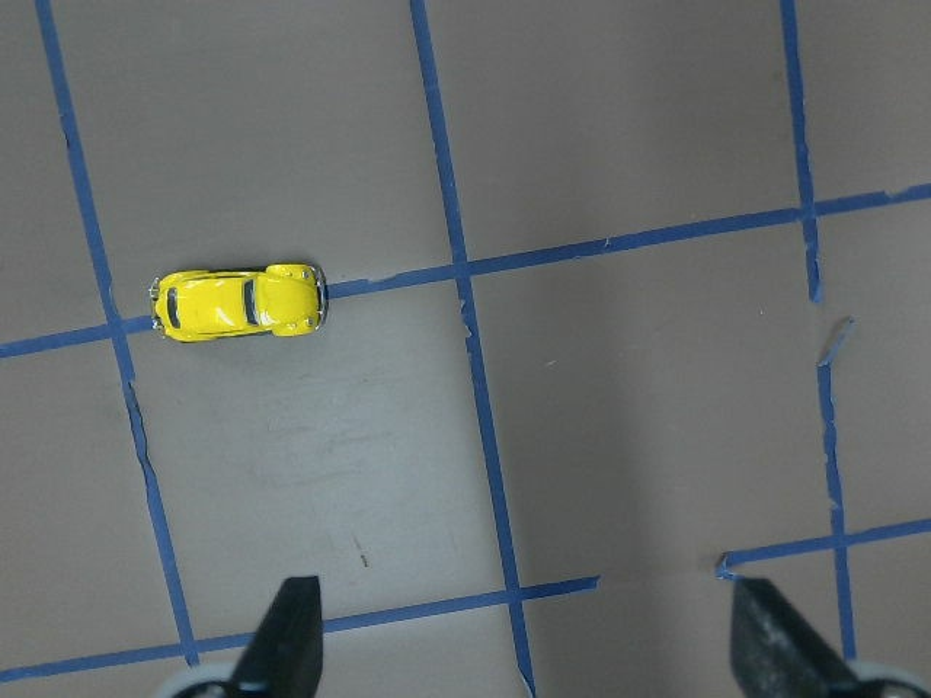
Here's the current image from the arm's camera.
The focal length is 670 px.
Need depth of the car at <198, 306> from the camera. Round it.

43 cm.

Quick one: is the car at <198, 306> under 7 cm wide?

Yep.

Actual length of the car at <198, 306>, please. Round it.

11 cm.

